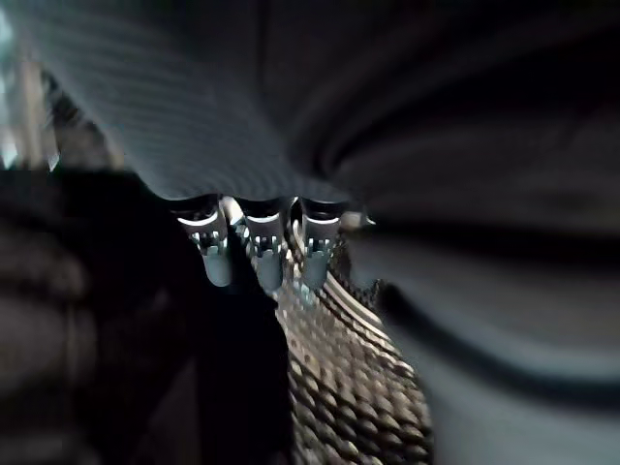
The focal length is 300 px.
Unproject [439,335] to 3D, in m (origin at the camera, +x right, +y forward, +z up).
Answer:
(0.029, 0.072, -0.020)

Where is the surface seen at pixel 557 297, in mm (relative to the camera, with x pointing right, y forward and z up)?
(42, 53, -8)

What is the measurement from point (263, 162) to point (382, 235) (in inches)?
1.31

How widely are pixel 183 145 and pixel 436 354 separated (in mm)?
78

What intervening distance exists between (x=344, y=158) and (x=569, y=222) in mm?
42

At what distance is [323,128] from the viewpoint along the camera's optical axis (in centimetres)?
6.1

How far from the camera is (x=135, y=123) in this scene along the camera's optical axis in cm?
6.7

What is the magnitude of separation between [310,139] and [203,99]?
0.022 meters

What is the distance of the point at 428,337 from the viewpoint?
0.246ft

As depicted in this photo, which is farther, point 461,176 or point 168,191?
point 168,191

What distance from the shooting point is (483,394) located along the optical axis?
6.9 centimetres

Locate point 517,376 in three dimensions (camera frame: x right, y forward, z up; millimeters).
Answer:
(41, 62, -26)

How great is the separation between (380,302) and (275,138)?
0.171 ft

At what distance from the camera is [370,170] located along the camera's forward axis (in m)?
0.064

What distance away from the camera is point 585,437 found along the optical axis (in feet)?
0.201

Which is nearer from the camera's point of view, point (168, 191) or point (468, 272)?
point (468, 272)

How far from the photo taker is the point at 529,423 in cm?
6.6

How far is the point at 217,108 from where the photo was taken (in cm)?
6.2

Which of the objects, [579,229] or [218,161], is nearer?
[579,229]

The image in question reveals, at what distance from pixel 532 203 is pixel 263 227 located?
90mm

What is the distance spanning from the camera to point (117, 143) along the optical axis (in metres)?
0.074
